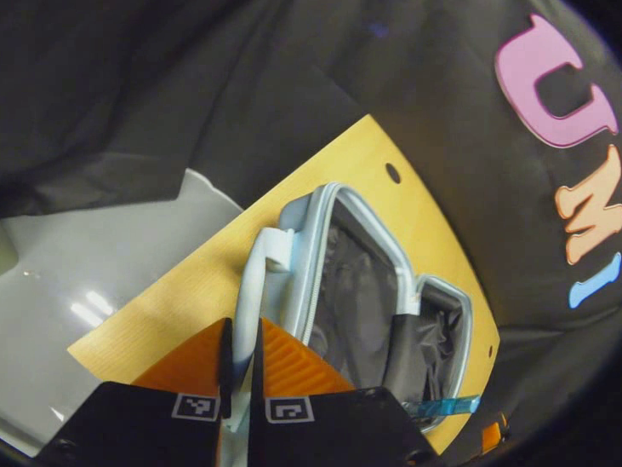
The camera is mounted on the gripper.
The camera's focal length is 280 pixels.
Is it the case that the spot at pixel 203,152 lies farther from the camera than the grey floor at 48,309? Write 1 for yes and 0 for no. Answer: 1
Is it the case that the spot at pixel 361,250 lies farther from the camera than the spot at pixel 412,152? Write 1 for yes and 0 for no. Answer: 0
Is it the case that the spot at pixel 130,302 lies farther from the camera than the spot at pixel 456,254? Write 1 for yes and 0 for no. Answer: 0
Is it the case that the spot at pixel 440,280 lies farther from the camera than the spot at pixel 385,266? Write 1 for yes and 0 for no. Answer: 1
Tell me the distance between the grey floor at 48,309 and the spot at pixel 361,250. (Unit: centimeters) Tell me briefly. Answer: About 85.9cm.
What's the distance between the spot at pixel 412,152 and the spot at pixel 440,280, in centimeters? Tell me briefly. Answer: Best guess: 41.6cm.
